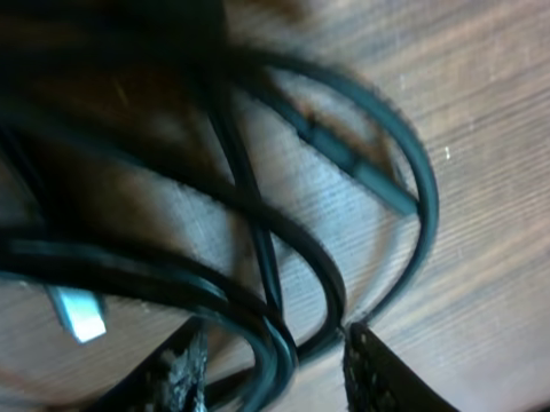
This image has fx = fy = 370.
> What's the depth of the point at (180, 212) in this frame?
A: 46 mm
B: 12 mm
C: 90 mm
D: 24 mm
C
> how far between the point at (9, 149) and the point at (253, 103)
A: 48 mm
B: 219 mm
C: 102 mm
A
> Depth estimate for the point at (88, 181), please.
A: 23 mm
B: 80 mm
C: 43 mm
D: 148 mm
B
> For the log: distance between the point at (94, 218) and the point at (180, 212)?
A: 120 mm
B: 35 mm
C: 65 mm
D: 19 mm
D
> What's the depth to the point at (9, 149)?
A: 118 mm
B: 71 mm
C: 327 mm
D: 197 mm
B
